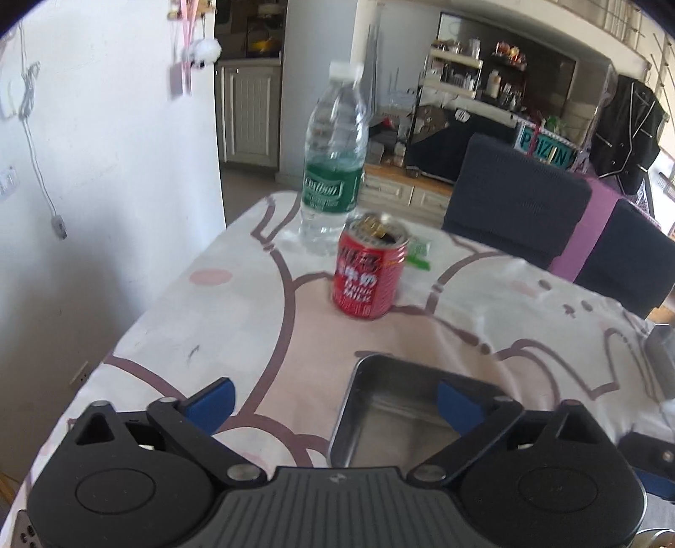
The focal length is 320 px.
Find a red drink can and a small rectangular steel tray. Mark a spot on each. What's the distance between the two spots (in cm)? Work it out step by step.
Red drink can: at (371, 269), depth ≈ 27.7 cm
Small rectangular steel tray: at (392, 417), depth ≈ 25.2 cm
Difference across the image ≈ 12.7 cm
Depth difference = 27.7 - 25.2 = 2.5 cm
Straight-line distance = √(difference across the image² + depth difference²) = √(12.7² + 2.5²) = 12.9 cm
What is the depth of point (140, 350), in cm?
26.5
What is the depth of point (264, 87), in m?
1.679
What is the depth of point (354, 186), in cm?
32.4
